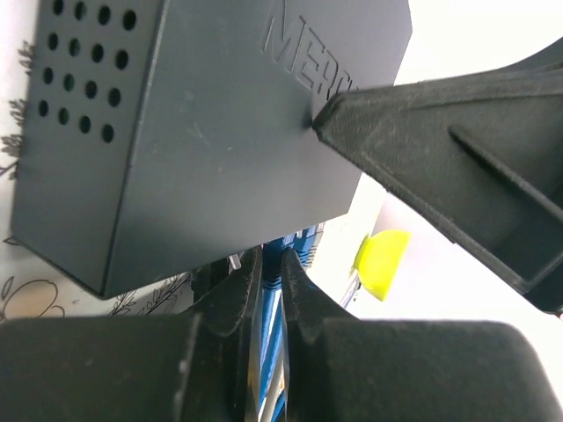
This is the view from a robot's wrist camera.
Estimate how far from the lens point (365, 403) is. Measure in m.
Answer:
About 0.030 m.
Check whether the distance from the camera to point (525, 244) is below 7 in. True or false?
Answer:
True.
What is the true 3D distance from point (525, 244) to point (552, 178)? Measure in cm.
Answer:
About 2.1 cm.
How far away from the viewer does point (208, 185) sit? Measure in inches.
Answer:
About 2.5 in.
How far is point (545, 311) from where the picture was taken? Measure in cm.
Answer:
About 10.0 cm.
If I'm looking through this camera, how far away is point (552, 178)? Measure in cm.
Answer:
About 10.1 cm.
